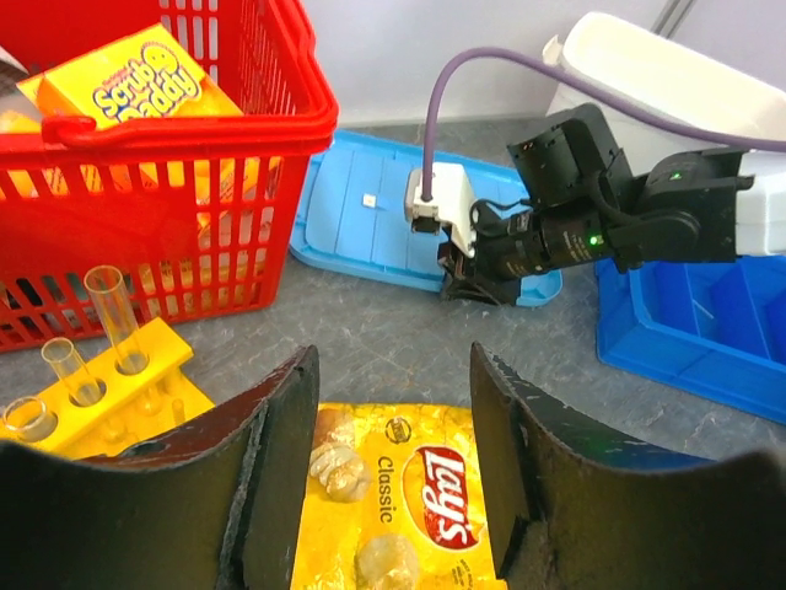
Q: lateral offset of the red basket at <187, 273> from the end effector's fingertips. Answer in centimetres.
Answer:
17 centimetres to the left.
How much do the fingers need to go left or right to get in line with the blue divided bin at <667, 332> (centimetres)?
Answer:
27 centimetres to the right.
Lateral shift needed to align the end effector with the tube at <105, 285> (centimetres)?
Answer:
16 centimetres to the left.
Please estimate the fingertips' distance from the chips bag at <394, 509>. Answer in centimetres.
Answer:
27 centimetres.
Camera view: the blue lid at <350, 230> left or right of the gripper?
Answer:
Left.
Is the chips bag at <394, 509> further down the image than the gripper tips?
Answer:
Yes.
